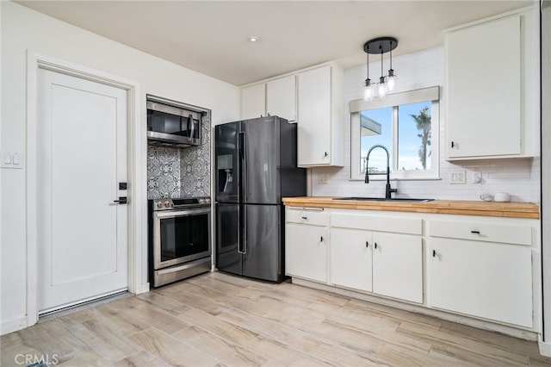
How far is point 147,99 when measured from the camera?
3.14 metres

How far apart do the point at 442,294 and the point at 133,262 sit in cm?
279

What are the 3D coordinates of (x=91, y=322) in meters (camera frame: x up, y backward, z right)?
(-1.09, -2.30, -1.44)

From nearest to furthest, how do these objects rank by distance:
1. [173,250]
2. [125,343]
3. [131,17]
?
[125,343] < [131,17] < [173,250]

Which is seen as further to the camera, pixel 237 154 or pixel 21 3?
pixel 237 154

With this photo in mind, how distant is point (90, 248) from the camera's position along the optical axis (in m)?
2.73

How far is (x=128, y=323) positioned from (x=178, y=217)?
1.22 m

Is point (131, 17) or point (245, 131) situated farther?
point (245, 131)

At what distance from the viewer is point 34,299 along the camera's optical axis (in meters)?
2.27

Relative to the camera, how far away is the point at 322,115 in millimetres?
3320

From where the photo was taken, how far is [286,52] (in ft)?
10.0

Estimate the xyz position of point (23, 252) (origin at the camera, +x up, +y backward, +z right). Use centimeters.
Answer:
(-52, -223, -190)

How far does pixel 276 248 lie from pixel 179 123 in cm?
185

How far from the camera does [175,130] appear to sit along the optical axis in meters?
3.47

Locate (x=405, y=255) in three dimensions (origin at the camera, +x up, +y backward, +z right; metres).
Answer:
(-0.60, -2.46, 1.08)

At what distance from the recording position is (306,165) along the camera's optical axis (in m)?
3.45

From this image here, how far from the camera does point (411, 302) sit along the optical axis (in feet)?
7.97

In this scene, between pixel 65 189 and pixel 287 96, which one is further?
pixel 287 96

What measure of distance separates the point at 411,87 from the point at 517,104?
98 cm

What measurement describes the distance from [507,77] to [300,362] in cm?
259

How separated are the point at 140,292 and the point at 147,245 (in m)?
0.46

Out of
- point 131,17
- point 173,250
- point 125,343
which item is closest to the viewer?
point 125,343

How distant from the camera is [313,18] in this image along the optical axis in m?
2.43
